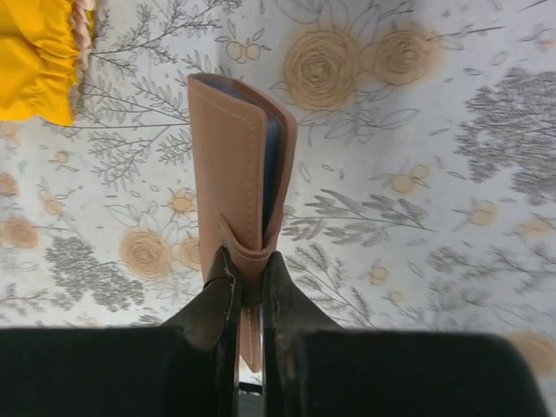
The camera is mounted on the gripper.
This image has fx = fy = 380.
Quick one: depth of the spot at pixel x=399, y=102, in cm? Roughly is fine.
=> Approx. 20 centimetres
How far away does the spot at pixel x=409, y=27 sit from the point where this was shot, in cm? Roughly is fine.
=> Approx. 19 centimetres
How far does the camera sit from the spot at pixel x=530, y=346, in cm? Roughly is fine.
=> Approx. 24 centimetres
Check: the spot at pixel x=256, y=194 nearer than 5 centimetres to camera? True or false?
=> False
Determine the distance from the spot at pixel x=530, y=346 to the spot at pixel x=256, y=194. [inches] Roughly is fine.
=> Approx. 9 inches
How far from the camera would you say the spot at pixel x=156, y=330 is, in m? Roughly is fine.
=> Approx. 0.03 metres
